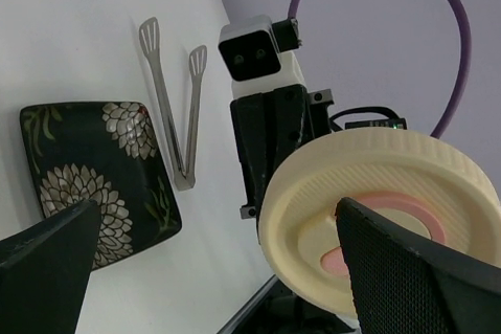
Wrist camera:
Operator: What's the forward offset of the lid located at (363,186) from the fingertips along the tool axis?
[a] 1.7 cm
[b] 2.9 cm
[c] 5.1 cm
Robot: b
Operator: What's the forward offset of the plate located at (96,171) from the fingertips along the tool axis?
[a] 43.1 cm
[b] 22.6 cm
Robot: b
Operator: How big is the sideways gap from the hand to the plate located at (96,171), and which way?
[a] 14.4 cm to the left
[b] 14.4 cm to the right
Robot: a
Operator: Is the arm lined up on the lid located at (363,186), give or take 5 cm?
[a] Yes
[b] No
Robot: b
